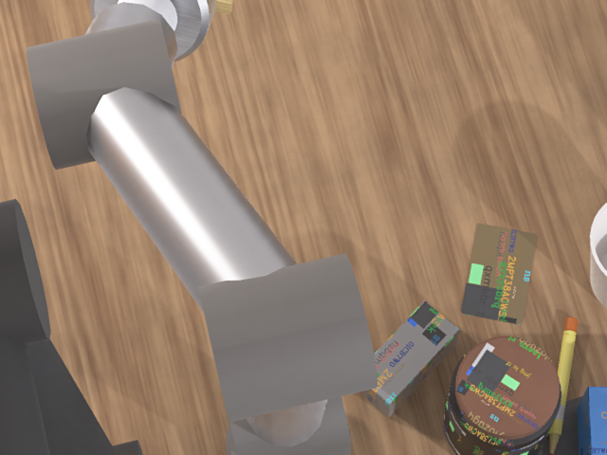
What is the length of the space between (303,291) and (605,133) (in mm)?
673

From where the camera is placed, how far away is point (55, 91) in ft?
3.417

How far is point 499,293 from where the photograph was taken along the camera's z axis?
1485mm

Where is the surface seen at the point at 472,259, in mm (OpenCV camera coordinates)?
(149, 28, 1497)

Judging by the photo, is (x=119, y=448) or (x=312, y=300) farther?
(x=119, y=448)

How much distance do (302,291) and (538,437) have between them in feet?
1.508

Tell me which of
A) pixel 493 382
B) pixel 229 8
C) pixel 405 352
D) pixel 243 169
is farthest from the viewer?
pixel 243 169

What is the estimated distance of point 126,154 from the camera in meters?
1.022

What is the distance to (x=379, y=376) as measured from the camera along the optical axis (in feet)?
4.642

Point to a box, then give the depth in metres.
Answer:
(411, 356), 1.420 metres

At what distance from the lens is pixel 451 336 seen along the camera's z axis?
1426 mm

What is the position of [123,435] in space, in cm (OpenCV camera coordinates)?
(-15.3, 17.7, 144.6)

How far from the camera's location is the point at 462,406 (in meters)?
1.325

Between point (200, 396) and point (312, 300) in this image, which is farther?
point (200, 396)

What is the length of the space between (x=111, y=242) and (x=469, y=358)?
359 mm

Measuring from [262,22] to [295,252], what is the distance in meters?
0.231

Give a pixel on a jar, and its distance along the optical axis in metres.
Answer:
(502,399), 1.325 metres

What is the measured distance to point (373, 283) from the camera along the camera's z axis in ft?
4.892

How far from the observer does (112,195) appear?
1.526m
